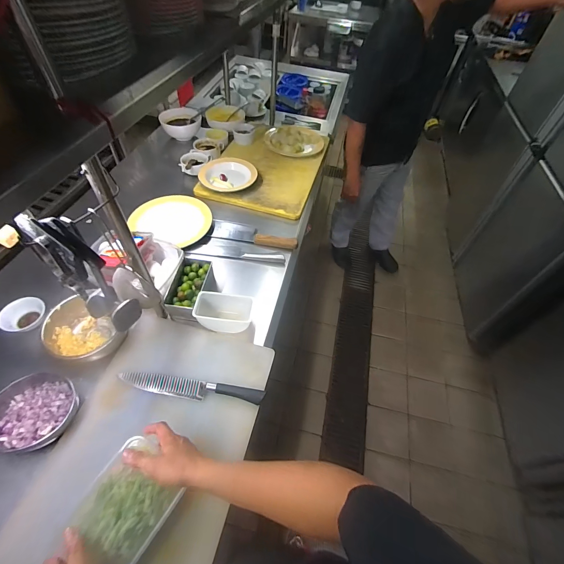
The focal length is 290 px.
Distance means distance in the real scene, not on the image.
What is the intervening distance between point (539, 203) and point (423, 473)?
53.04 inches

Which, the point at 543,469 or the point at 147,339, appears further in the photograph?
the point at 543,469

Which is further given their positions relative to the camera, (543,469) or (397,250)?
(397,250)

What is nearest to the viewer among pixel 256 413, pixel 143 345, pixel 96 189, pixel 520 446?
pixel 96 189

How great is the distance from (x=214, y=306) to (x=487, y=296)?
65.69 inches

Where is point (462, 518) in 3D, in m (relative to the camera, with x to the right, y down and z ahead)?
(0.719, 0.943, 1.179)

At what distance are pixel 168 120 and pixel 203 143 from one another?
0.182 meters

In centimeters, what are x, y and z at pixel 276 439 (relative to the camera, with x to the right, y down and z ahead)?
(-2.7, 68.5, 128.6)

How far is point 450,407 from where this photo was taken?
1413 millimetres

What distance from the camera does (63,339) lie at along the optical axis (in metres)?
0.651

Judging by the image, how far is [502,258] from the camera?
1.612m

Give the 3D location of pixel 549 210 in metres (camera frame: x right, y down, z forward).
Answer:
(1.225, -0.328, 1.357)

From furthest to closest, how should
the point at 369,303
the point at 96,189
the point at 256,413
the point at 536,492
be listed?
the point at 369,303 > the point at 536,492 > the point at 256,413 > the point at 96,189

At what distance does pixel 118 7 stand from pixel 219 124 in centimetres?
84.9

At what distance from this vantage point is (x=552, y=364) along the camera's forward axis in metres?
1.153

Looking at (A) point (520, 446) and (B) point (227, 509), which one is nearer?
(B) point (227, 509)

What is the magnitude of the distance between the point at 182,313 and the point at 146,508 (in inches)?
15.06

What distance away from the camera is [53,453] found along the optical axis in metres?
0.540

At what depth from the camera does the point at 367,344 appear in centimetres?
162.1

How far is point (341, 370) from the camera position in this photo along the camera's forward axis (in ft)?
5.049

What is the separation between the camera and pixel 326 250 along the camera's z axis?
201.1cm

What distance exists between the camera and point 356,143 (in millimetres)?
1299

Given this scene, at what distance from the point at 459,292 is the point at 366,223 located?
733 mm
